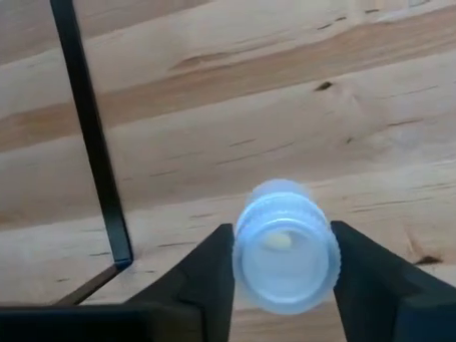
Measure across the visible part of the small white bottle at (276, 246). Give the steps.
Real size ≈ 2.8 cm
Edge pixels: (233, 246), (338, 246)
Apparent size = 338 - 233 = 105 px
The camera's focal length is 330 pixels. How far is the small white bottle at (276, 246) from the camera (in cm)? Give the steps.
Depth = focal length * real size / apparent size = 330 * 2.8 / 105 = 8.8 cm
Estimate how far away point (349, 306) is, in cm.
8.2
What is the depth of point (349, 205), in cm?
14.9
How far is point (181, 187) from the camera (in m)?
0.164
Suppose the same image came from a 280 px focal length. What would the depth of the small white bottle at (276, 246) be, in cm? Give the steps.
Depth = focal length * real size / apparent size = 280 * 2.8 / 105 = 7.5 cm
